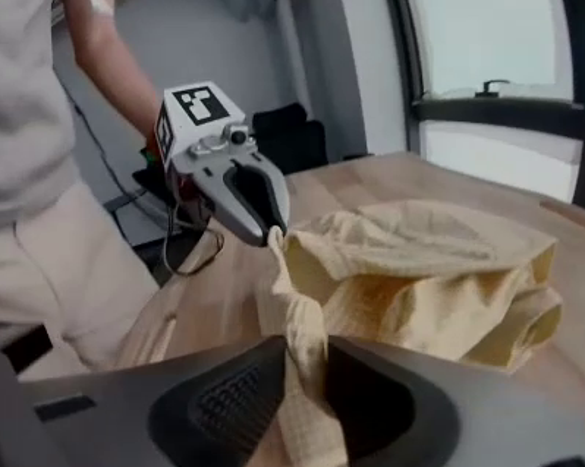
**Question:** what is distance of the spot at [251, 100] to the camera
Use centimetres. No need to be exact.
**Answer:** 188

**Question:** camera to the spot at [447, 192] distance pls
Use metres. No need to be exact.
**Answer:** 0.39

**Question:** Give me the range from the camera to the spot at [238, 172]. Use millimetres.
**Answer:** 242

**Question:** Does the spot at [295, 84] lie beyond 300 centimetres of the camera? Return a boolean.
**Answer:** false

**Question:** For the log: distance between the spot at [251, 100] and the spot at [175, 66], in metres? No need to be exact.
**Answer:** 0.82

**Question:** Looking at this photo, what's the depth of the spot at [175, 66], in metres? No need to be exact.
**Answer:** 1.65

